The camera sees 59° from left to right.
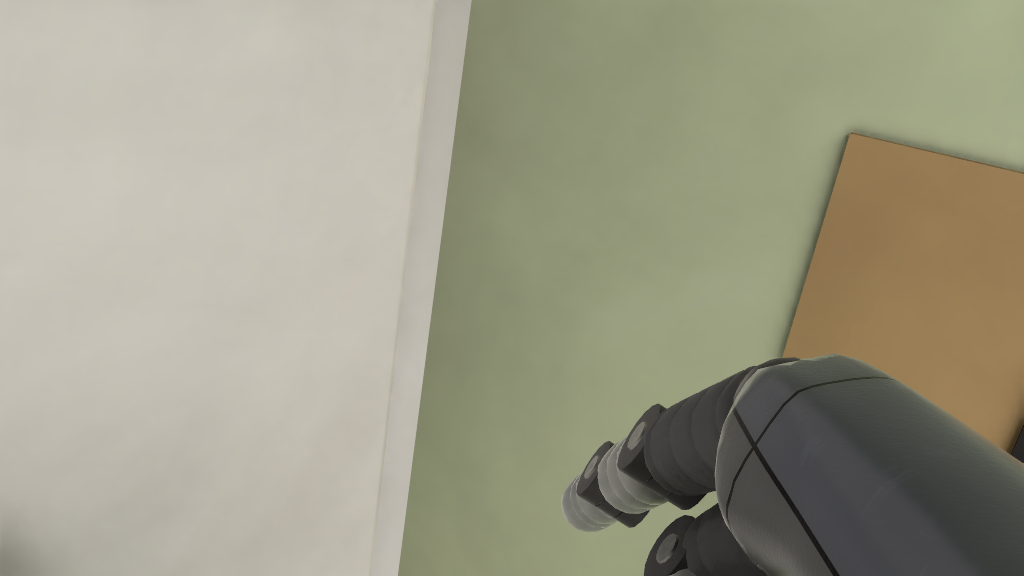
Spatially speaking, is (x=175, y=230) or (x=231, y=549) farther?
(x=231, y=549)

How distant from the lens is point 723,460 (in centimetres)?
12.9

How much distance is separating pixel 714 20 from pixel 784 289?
1.096ft

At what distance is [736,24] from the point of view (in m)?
1.043

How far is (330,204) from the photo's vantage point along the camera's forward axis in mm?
282

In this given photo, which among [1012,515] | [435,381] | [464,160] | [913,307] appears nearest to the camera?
[1012,515]

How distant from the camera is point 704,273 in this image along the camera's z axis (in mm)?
1148

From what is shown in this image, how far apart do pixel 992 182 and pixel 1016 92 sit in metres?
0.095

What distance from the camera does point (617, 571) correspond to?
1344mm

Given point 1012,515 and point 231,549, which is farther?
point 231,549

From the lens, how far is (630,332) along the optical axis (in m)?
1.220

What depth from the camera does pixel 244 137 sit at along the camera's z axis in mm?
238

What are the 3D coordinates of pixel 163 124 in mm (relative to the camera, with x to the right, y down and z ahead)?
(-82, -38, 212)

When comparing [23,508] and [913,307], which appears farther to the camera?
[913,307]

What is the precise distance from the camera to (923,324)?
1034 millimetres

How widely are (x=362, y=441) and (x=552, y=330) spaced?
93.3 centimetres

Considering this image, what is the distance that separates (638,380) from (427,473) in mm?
422

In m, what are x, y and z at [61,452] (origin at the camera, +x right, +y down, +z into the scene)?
(-0.107, 0.039, 0.215)

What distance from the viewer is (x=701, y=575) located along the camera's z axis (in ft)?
0.556

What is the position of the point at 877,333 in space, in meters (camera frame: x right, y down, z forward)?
(0.431, 0.054, 1.061)

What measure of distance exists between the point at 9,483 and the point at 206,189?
8.3 centimetres

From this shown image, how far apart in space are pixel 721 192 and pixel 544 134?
0.810 ft

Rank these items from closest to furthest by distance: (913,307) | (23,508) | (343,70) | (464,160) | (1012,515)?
1. (1012,515)
2. (23,508)
3. (343,70)
4. (913,307)
5. (464,160)
